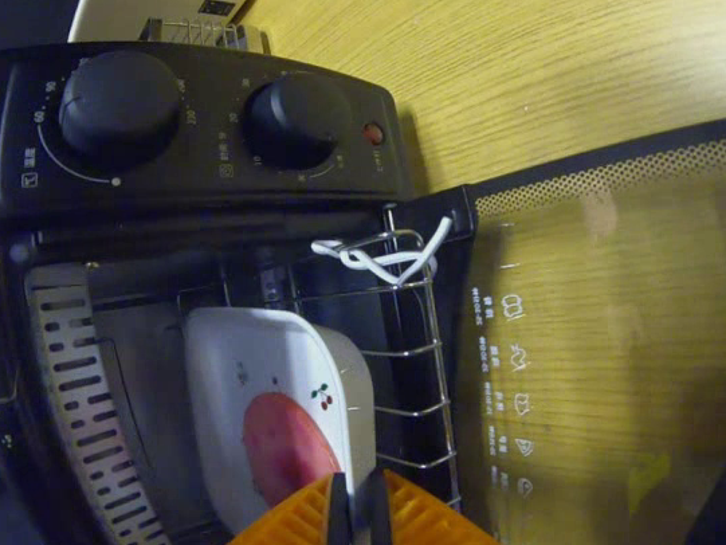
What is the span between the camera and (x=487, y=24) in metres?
0.168

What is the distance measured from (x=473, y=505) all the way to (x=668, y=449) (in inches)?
4.22

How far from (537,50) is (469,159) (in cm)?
6.8

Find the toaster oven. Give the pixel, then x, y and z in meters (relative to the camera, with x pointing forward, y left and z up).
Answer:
(189, 206), at (0.121, 0.052, 0.023)

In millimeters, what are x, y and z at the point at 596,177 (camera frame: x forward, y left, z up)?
(145, -89, 43)

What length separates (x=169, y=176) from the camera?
0.116m

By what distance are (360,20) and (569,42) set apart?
0.130 meters

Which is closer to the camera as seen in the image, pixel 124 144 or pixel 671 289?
pixel 124 144

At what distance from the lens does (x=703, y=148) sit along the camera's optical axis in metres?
0.115

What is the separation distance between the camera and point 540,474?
0.164m

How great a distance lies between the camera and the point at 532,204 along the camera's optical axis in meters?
0.165

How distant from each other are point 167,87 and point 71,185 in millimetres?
45

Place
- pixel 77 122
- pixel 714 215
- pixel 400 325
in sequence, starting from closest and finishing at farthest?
1. pixel 77 122
2. pixel 714 215
3. pixel 400 325

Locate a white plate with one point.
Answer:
(258, 379)

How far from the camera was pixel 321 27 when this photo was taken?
238mm

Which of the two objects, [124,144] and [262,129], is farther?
[262,129]

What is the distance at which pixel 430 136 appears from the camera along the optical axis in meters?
0.196

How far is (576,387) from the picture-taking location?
0.154 metres

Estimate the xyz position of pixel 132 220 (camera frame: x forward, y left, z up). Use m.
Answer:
(0.112, 0.067, 0.018)
